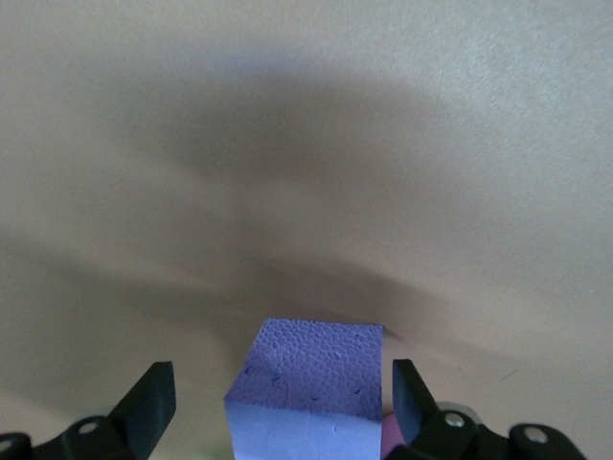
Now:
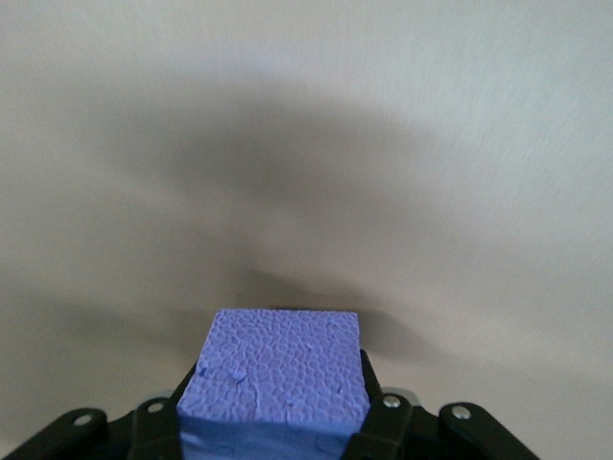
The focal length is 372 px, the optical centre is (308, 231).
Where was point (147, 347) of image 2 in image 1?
[186, 298]
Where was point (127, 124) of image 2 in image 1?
[163, 53]
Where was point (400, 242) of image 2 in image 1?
[464, 180]
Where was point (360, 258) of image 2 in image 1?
[418, 198]
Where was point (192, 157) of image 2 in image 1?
[234, 89]
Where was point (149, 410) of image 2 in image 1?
on the gripper
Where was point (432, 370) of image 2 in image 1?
[490, 320]
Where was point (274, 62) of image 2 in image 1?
out of view
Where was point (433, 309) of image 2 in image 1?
[496, 253]
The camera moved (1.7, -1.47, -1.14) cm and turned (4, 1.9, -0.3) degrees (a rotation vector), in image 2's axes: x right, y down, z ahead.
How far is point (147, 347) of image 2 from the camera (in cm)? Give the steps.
In image 1: (186, 298)
Lens distortion: small
Without the rotation = (186, 298) rotated by (-4, -1.9, 0.3) degrees = (170, 325)
Parallax in x = 170 − 147 = 23 px
Pixels from centre = 170 − 308 = -138 px
Depth = (focal length × move right − pixels from centre × move ahead) / parallax = (372 × 1.7 − (-138) × (-1.14)) / 23 = (632.4 − 157.32) / 23 = 475.08 / 23 = 20.7 cm
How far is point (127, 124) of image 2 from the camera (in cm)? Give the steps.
In image 1: (163, 53)
Lens distortion: small
Without the rotation = (163, 53) rotated by (-4, -1.9, 0.3) degrees = (154, 81)
Parallax in y = 81 − 124 = -43 px
Pixels from centre = 81 − 231 = -150 px
Depth = (focal length × move down − pixels from centre × move ahead) / parallax = (372 × (-1.47) − (-150) × (-1.14)) / (-43) = (-546.84 − 171) / (-43) = -717.84 / (-43) = 16.7 cm
